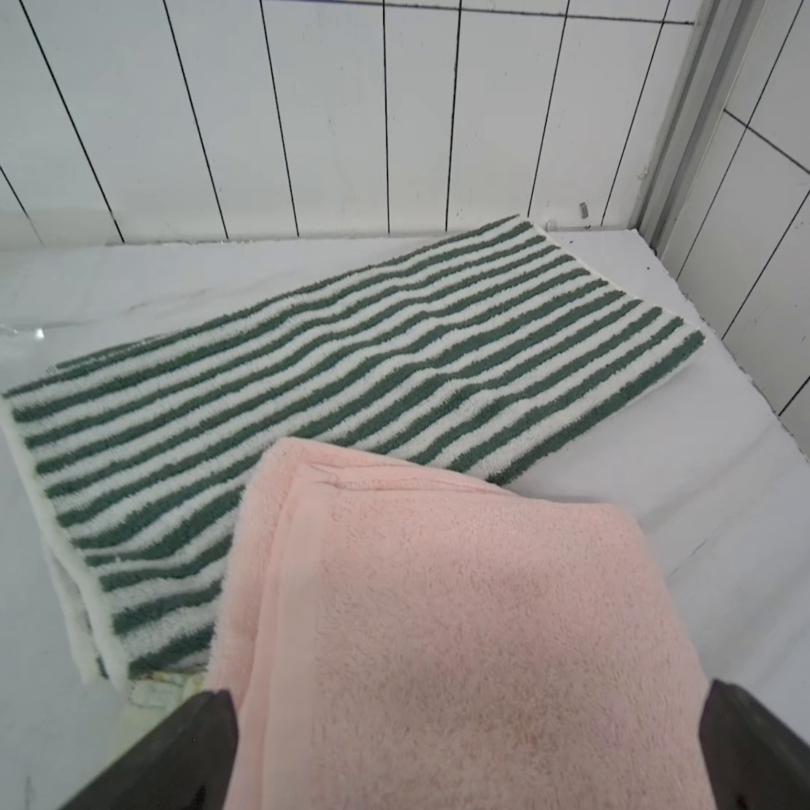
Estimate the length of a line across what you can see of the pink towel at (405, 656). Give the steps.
True span ≈ 17.4 cm
Edges: (211, 656), (696, 656)
Span in pixels = 696 - 211 = 485 px
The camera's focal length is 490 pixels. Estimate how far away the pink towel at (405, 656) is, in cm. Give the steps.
Depth = focal length * true span / span in pixels = 490 * 17.4 / 485 = 17.6 cm
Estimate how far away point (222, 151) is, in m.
0.349
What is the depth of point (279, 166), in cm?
36.3
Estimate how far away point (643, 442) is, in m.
0.289
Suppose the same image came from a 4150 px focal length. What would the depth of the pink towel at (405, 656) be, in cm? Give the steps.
Depth = focal length * true span / span in pixels = 4150 * 17.4 / 485 = 148.9 cm
